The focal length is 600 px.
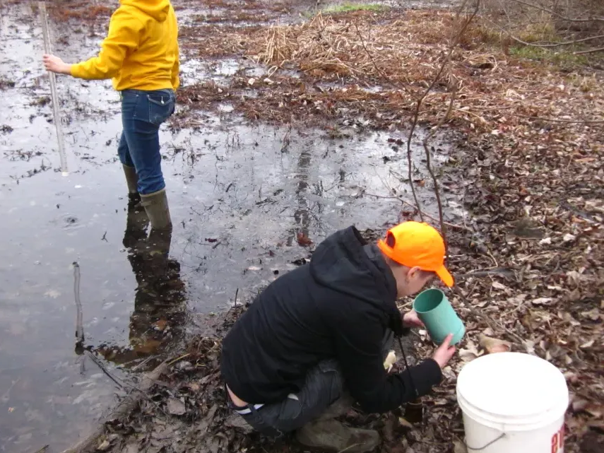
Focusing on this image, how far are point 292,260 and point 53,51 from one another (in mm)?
8583

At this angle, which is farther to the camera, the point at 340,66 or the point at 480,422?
the point at 340,66

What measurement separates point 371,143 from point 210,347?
13.8 ft

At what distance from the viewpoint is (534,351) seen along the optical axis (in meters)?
3.65

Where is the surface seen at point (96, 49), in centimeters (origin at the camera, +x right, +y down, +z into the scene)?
(-410, -354, 1165)

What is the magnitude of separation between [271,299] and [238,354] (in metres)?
0.34

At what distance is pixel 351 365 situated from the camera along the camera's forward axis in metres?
2.71

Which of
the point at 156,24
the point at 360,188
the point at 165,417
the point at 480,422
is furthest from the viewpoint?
the point at 360,188

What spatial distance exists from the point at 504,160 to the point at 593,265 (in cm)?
259

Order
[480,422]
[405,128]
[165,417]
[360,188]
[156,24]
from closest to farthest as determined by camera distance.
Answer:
[480,422], [165,417], [156,24], [360,188], [405,128]

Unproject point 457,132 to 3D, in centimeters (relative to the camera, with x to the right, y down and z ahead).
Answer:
(199, -121, 775)

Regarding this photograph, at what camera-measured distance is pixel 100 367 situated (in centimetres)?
389

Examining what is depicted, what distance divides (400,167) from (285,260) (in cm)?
239

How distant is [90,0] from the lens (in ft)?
57.0

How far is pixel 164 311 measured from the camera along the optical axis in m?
4.46

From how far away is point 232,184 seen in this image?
20.8ft

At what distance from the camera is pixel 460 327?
311 cm

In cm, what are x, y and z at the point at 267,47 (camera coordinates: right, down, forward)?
(-65, -333, 1103)

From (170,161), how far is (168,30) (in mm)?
2280

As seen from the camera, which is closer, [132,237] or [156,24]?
[156,24]

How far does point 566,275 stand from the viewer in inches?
169

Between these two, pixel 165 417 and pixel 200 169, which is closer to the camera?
pixel 165 417

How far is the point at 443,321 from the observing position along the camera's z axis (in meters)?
3.08
